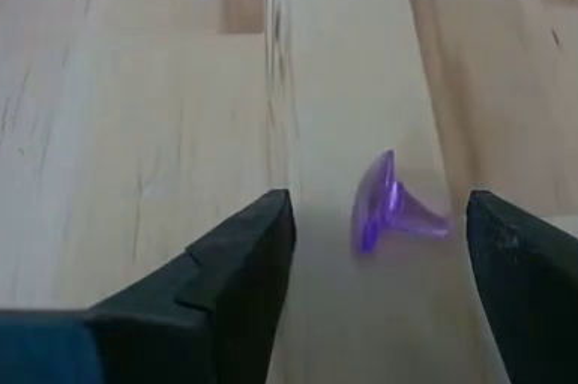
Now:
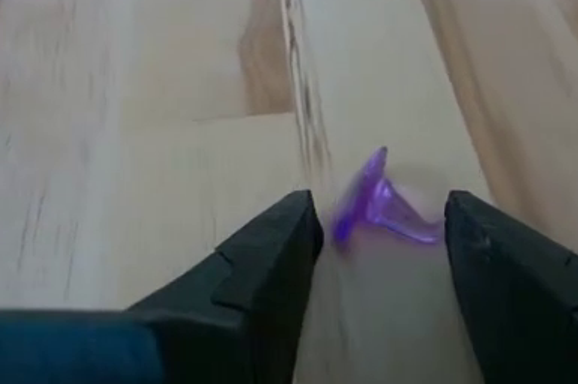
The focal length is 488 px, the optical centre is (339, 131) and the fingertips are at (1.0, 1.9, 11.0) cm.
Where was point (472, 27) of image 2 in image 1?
out of view
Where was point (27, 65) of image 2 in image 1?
out of view
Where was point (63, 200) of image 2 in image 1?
[41, 95]
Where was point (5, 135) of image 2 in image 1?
out of view
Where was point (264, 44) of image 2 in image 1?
out of view
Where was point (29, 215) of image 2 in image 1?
[8, 108]
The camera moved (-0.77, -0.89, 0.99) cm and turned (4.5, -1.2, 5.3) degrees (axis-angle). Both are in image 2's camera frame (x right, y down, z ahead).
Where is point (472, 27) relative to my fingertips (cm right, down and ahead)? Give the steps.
Same point in image 1: out of view, so can't triangulate
Depth ~ 13.7 cm
Right of the camera = (x - centre x) * depth / focal length = (472 - 339) * 13.7 / 488 = 3.7 cm
Down from the camera = (y - centre y) * depth / focal length = (27 - 131) * 13.7 / 488 = -2.9 cm
Offset = (right, down, depth) - fingertips = (3.7, -2.9, 13.7) - (1.0, 1.9, 11.0) = (2.7, -4.8, 2.7) cm
Would the fingertips close on that exact spot? no
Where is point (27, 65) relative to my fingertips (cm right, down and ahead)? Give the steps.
Same point in image 1: out of view, so can't triangulate
Depth ~ 12.5 cm
Right of the camera = (x - centre x) * depth / focal length = (27 - 339) * 12.5 / 488 = -8.0 cm
Down from the camera = (y - centre y) * depth / focal length = (65 - 131) * 12.5 / 488 = -1.7 cm
Offset = (right, down, depth) - fingertips = (-8.0, -1.7, 12.5) - (1.0, 1.9, 11.0) = (-9.0, -3.6, 1.5) cm
Would the fingertips close on that exact spot? no
